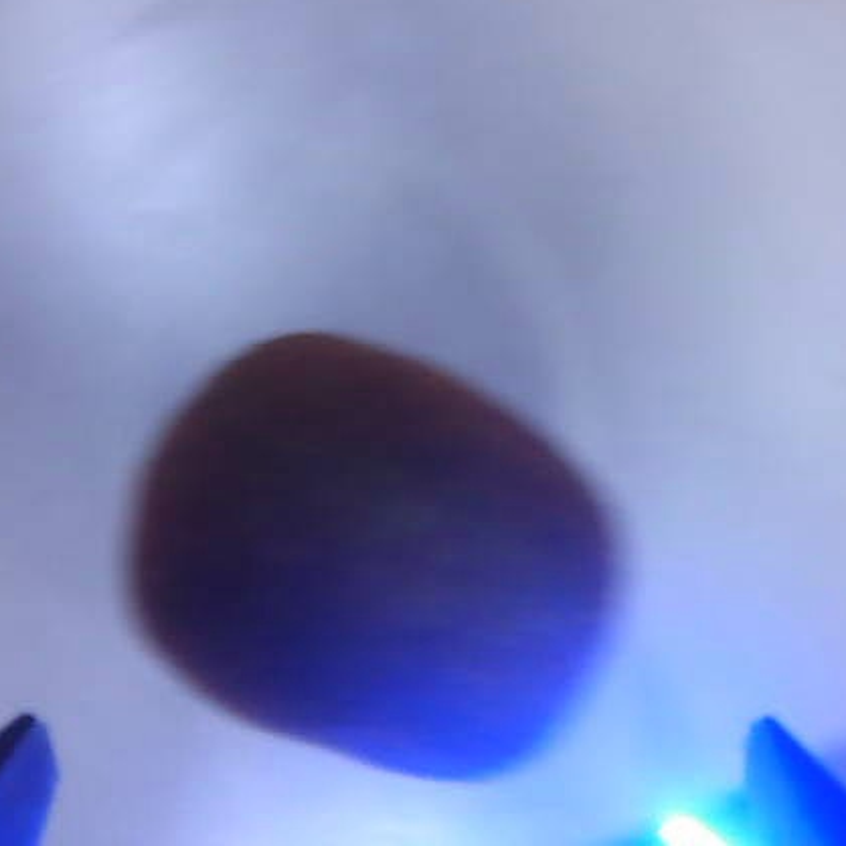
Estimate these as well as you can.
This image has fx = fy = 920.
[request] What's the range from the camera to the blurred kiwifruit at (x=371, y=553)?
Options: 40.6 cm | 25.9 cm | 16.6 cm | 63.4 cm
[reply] 16.6 cm
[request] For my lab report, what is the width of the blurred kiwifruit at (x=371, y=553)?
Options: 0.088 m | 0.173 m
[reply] 0.088 m
